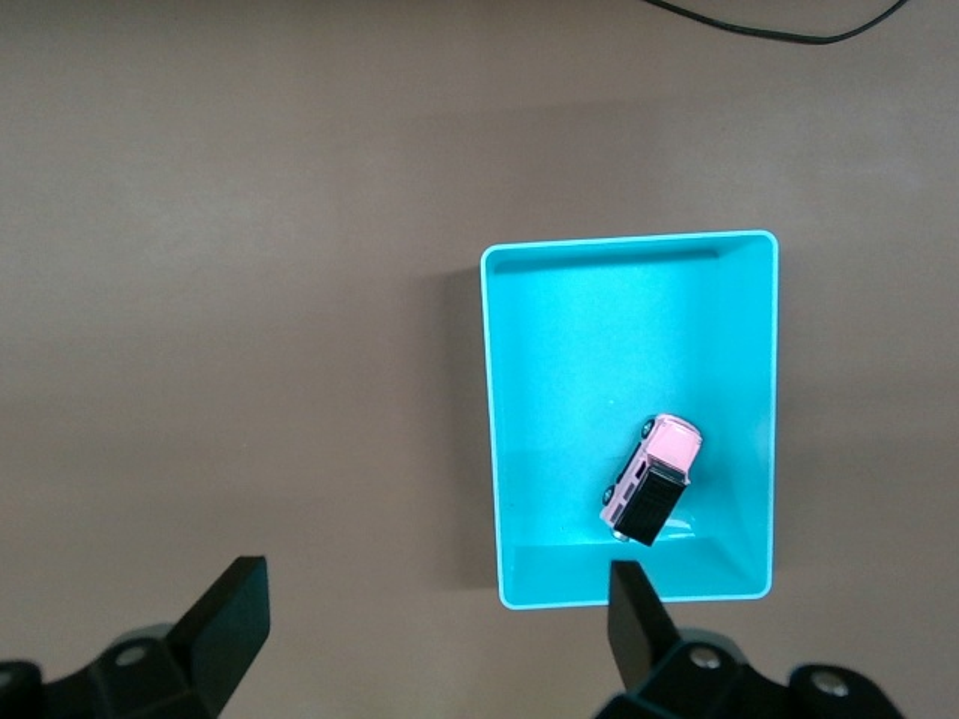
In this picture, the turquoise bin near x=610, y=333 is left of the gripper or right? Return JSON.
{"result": "right"}
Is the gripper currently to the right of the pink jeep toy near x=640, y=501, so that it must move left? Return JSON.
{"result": false}
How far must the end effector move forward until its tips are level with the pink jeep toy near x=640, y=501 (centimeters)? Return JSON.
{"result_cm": 36.0}
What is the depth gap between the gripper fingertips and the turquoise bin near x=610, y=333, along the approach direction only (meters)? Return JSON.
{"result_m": 0.415}
